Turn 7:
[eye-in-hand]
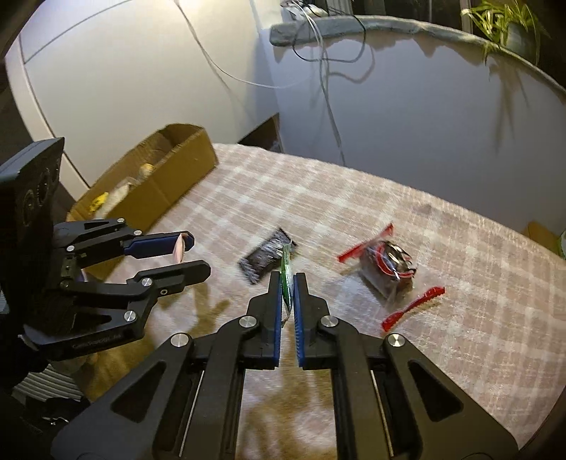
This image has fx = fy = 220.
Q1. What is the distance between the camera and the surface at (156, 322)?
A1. 163 mm

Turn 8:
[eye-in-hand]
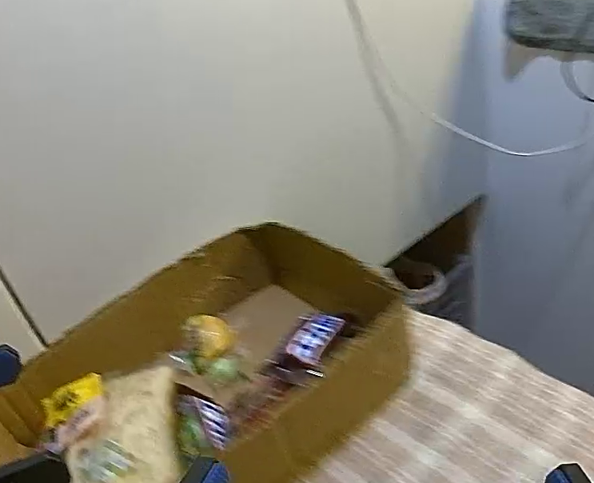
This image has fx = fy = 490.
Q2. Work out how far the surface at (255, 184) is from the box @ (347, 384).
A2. 257 mm

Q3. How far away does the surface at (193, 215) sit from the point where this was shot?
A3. 427 mm

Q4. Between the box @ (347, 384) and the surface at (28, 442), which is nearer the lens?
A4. the box @ (347, 384)

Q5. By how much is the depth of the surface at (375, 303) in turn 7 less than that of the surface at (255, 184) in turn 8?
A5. 314 mm

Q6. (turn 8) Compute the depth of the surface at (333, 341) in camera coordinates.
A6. 300 mm

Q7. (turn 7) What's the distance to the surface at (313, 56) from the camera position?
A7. 471 mm

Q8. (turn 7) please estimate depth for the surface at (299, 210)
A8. 215 mm

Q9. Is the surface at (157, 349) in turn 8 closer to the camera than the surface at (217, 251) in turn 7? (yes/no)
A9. no

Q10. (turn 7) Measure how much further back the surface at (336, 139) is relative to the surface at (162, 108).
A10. 274 mm

